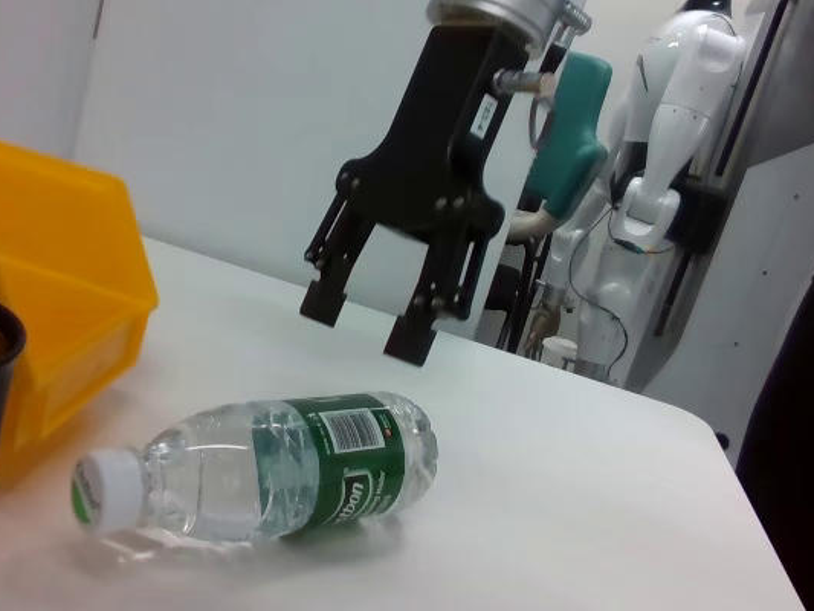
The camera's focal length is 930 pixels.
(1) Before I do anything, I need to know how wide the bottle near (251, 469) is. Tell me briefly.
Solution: The bottle near (251, 469) has a width of 57mm.
